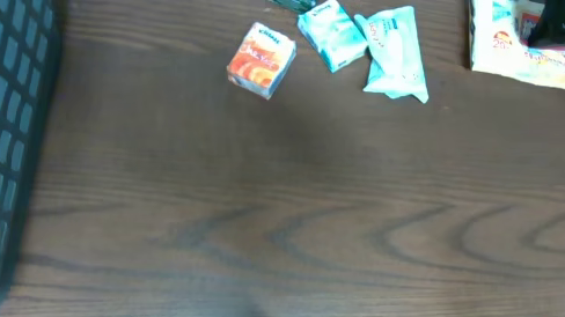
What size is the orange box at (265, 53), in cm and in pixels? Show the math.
True size ≈ 7.6 cm
Edges: (245, 88), (278, 32)
Apparent size = √((278 - 245)² + (88 - 32)²) = 65 px
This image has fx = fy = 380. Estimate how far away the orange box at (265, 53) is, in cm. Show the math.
Depth = focal length · true size / apparent size = 380 · 7.6 / 65 = 44.4 cm
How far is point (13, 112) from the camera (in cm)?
33.2
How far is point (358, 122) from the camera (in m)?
0.45
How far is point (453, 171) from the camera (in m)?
0.46
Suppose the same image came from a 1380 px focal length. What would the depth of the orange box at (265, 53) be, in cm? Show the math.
Depth = focal length · true size / apparent size = 1380 · 7.6 / 65 = 161.4 cm
